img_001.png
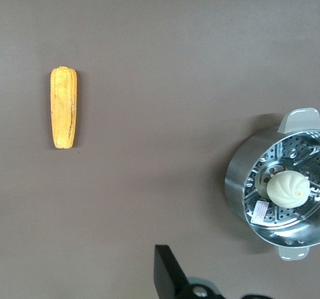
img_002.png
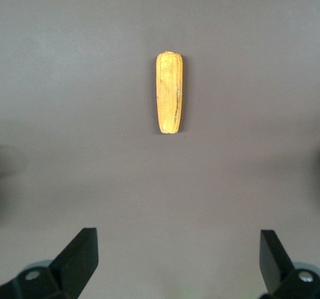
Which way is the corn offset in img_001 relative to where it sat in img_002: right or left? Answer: Left.
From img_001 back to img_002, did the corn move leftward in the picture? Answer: No.
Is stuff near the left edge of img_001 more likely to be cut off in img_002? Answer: No.
